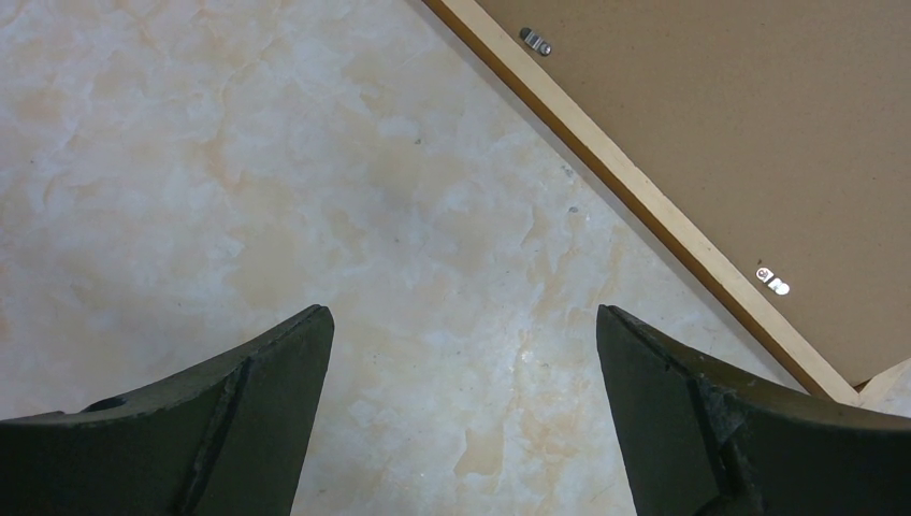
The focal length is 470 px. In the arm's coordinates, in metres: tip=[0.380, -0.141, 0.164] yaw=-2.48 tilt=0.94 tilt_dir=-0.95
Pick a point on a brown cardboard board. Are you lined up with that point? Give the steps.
Brown cardboard board: at (745, 94)
Where the gripper would land, going straight down: (451, 304)
Offset right in the picture ~ 0.201 m
Offset up in the picture ~ 0.143 m
Picture right, in the arm's axes = (cos(yaw), sin(yaw)) = (cos(-2.48), sin(-2.48)) = (-0.789, -0.614)
Picture up, in the arm's axes = (-sin(yaw), cos(yaw)) = (0.614, -0.789)
Move = offset right * picture right + offset up * picture up = 0.201 * (-0.789, -0.614) + 0.143 * (0.614, -0.789) = (-0.071, -0.236) m
Goal = tip + move = (0.380, -0.141) + (-0.071, -0.236) = (0.309, -0.377) m
Distance to move = sqrt((-0.071)**2 + (-0.236)**2) = 0.246 m
Lined up (within 0.02 m)? 0.246 >= 0.02, so no
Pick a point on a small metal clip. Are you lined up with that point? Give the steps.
Small metal clip: at (533, 40)
Where the gripper would land, going straight down: (451, 304)
Offset right in the picture ~ 0.052 m
Offset up in the picture ~ 0.170 m
Picture right, in the arm's axes = (cos(yaw), sin(yaw)) = (cos(-2.48), sin(-2.48)) = (-0.789, -0.614)
Picture up, in the arm's axes = (-sin(yaw), cos(yaw)) = (0.614, -0.789)
Move = offset right * picture right + offset up * picture up = 0.052 * (-0.789, -0.614) + 0.170 * (0.614, -0.789) = (0.063, -0.166) m
Goal = tip + move = (0.380, -0.141) + (0.063, -0.166) = (0.443, -0.307) m
Distance to move = sqrt(0.063**2 + (-0.166)**2) = 0.178 m
Lined up (within 0.02 m)? 0.178 >= 0.02, so no
